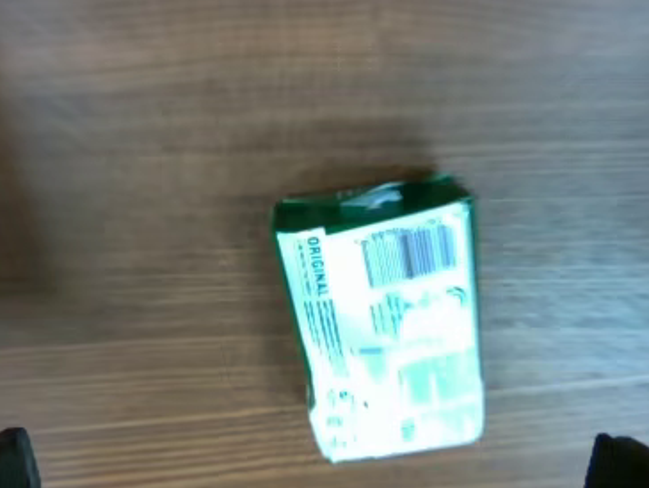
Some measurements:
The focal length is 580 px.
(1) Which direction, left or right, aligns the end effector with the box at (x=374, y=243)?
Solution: Right
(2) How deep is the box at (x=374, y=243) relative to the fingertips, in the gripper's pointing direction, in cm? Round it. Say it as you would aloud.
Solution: Seven centimetres
